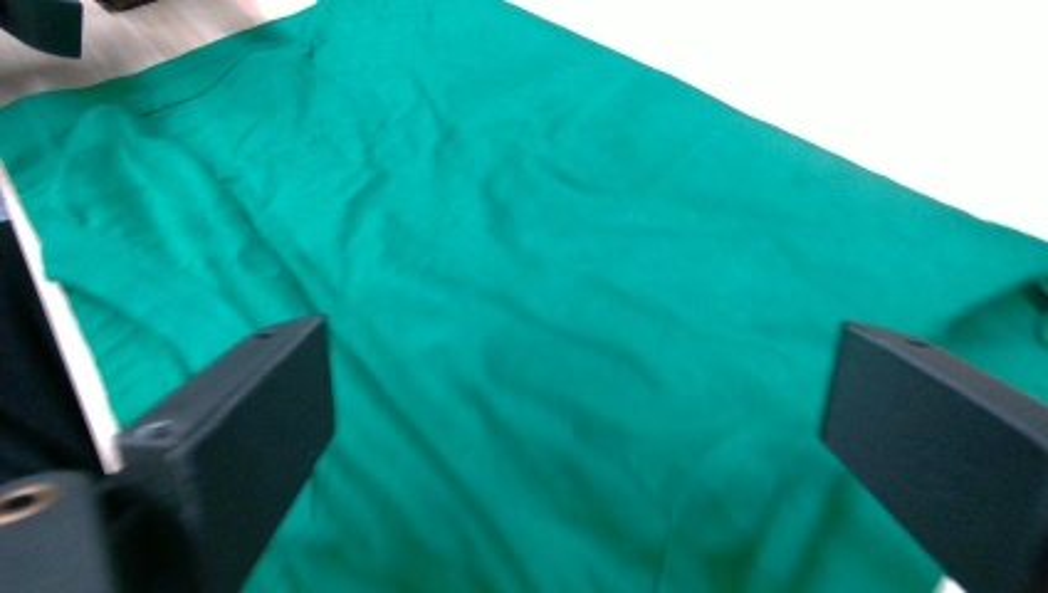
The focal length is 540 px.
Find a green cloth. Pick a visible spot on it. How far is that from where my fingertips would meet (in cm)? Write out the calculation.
Where the fingertips would meet: at (566, 327), depth ≈ 11.2 cm
Green cloth: at (584, 255), depth ≈ 17.8 cm
Ahead = object depth − fingertip depth = 17.8 − 11.2 = 6.6 cm
Right of the fingertips ≈ 1.1 cm
Down from the fingertips ≈ -2.0 cm
Distance = √(ahead² + right² + down²) = √(6.6² + 1.1² + (-2.0)²) = 7.0 cm
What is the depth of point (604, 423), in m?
0.143
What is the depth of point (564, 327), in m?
0.162
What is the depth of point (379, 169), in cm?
20.9
